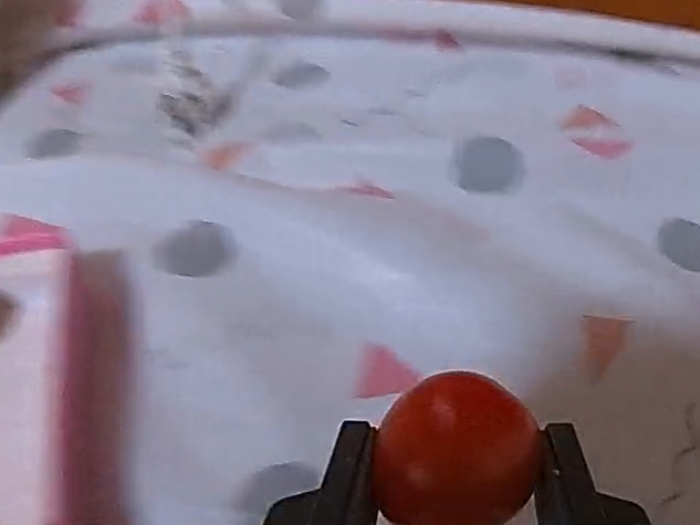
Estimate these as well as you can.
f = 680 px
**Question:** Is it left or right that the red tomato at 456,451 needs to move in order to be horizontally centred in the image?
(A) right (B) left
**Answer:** (B)

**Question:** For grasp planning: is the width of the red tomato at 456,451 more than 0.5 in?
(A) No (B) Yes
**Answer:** (B)

